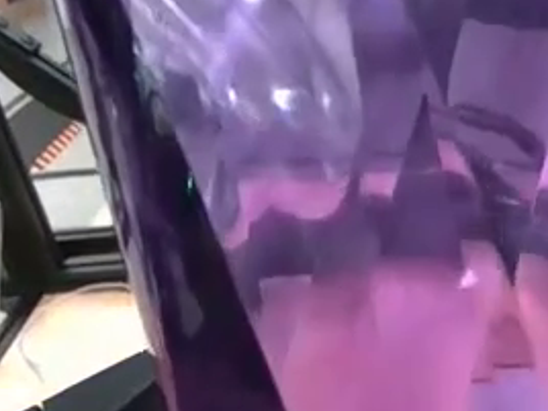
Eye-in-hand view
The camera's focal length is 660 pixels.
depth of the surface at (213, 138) 6.4 cm
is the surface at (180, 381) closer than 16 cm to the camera yes
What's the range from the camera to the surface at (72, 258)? 60.7 cm
